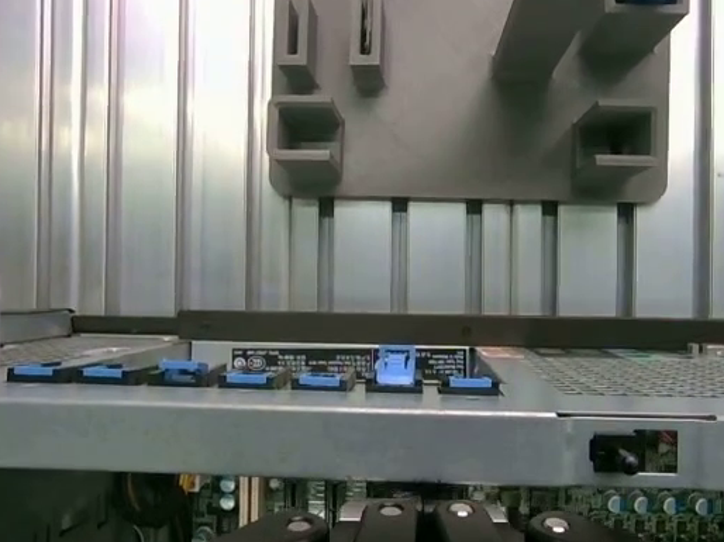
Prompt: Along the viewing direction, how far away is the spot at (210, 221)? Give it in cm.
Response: Roughly 30.5 centimeters

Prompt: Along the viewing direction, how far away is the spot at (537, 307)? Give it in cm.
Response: Roughly 28.9 centimeters

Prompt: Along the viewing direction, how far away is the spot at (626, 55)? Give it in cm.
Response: Roughly 28.2 centimeters

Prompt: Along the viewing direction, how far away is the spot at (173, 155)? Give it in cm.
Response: Roughly 30.7 centimeters

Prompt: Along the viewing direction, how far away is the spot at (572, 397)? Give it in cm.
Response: Roughly 14.2 centimeters

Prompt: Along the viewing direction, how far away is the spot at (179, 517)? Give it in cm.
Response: Roughly 27.7 centimeters

